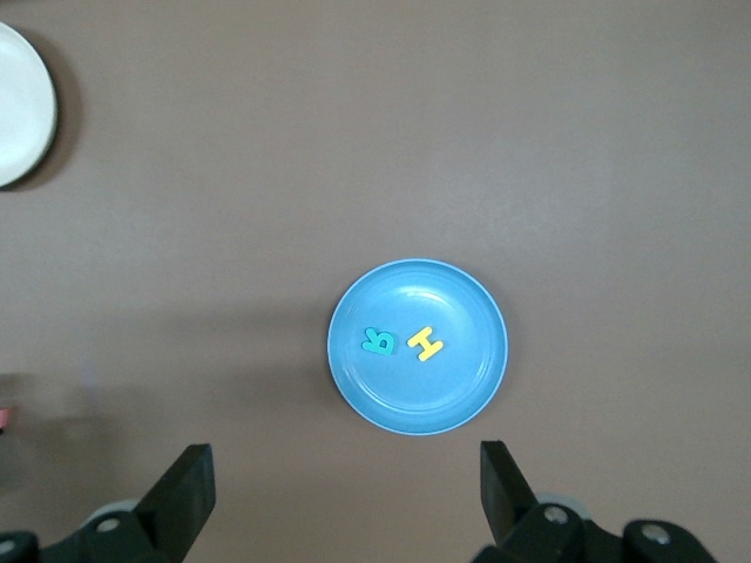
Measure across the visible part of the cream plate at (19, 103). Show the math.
Actual size ≈ 14.8 cm
Edges: (29, 41), (29, 174)
Size in the image = 174 − 41 = 133 px
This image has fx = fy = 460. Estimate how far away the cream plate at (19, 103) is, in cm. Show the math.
Depth = focal length × actual size / size in the image = 460 × 14.8 / 133 = 51.2 cm
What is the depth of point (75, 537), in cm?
10.0
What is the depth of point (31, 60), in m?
0.524
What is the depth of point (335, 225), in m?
0.522
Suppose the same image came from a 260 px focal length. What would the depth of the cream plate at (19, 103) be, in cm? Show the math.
Depth = focal length × actual size / size in the image = 260 × 14.8 / 133 = 28.9 cm
